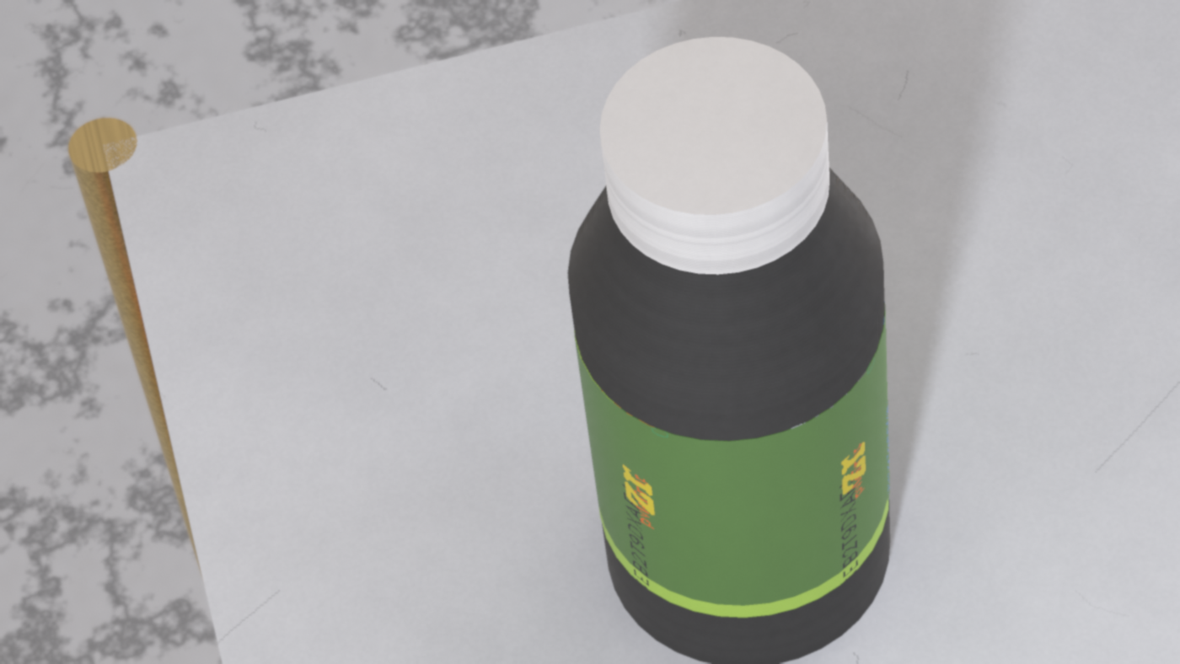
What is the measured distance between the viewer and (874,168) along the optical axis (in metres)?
0.613

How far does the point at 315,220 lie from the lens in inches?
24.25

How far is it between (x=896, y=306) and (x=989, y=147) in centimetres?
3.6

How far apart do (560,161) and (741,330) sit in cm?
12.9

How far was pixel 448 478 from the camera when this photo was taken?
58.4 cm

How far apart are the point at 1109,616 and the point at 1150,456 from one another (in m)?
0.030

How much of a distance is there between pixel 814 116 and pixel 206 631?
1.642m

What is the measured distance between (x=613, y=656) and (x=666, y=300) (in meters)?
0.087

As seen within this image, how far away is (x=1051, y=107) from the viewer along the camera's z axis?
0.617 metres

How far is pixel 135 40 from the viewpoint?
2.358 m

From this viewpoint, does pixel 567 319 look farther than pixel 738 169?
Yes

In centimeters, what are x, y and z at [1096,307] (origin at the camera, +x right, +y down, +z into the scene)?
(8.1, -0.4, 59.3)

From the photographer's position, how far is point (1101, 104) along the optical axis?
61.7cm

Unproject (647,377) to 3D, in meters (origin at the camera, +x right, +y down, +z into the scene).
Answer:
(0.008, 0.006, 0.503)

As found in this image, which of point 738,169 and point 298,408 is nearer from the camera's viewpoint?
point 738,169

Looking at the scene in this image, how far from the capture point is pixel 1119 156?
2.002 feet

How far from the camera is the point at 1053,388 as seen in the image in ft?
1.919

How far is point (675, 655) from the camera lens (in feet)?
1.844

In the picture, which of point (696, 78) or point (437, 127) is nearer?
point (696, 78)

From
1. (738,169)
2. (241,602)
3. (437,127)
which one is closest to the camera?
(738,169)

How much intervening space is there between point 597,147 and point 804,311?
0.129 m

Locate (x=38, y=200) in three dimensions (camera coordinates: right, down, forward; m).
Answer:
(-0.342, -0.082, 2.288)

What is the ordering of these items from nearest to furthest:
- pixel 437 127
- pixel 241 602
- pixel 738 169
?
pixel 738 169 → pixel 241 602 → pixel 437 127
